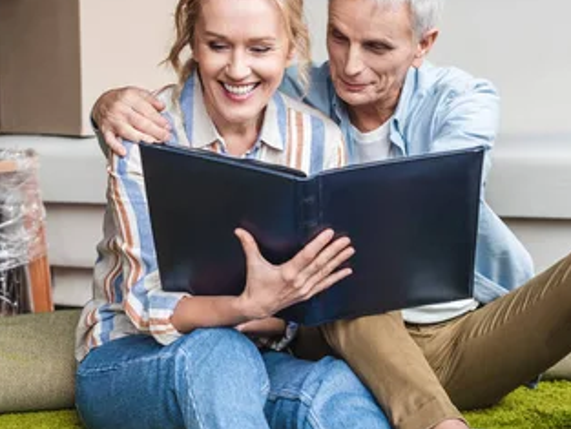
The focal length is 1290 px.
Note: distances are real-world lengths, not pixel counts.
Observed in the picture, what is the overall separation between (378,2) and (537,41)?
46.8 inches

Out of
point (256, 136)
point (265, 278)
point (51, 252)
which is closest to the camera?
point (265, 278)

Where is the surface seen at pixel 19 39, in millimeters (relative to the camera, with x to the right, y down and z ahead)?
(-563, -370, 2705)

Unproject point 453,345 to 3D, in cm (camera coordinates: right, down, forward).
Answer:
(22, 17, 169)

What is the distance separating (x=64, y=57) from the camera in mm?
2632

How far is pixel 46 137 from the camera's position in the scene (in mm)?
2677

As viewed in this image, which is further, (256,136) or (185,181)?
(256,136)

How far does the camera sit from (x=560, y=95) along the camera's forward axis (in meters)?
2.76

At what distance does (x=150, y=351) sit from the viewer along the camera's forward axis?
1.48 metres

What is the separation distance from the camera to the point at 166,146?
137 cm

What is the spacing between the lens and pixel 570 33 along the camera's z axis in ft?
9.05

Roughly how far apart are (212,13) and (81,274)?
123 centimetres

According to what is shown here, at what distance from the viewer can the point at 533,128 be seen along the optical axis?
9.09 feet

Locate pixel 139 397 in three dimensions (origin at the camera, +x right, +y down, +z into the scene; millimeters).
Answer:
(-171, 214, 1498)

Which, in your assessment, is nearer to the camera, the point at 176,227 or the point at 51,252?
the point at 176,227

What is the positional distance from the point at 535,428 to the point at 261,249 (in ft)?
1.91

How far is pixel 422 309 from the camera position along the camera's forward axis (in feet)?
5.63

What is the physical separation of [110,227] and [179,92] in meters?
0.20

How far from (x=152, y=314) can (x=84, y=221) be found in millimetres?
1125

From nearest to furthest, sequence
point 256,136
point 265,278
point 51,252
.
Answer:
point 265,278 → point 256,136 → point 51,252

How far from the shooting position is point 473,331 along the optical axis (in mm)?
1664

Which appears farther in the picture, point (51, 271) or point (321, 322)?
point (51, 271)

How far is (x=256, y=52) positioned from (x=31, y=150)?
99 cm
